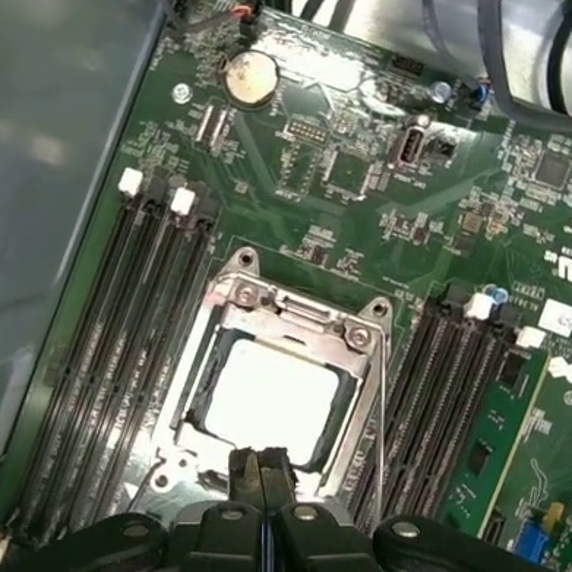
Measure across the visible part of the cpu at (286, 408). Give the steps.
True size ≈ 4.4 cm
Edges: (216, 380), (325, 424)
Size in the image = √((325 − 216)² + (424 − 380)²) = 118 px
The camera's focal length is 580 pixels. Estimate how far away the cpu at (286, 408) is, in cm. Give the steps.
Distance = focal length × true size / size in the image = 580 × 4.4 / 118 = 21.6 cm
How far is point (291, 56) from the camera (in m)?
0.227
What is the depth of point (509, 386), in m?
0.206
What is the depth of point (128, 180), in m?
0.211
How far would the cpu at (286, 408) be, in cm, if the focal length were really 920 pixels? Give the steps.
Distance = focal length × true size / size in the image = 920 × 4.4 / 118 = 34.3 cm
